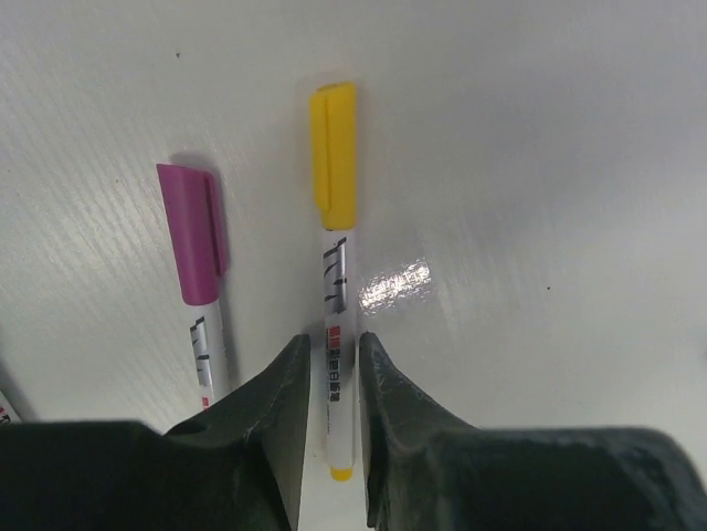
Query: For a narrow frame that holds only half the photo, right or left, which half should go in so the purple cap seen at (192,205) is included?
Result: Left.
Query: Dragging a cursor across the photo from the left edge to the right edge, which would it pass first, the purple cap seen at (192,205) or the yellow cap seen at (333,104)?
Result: The purple cap.
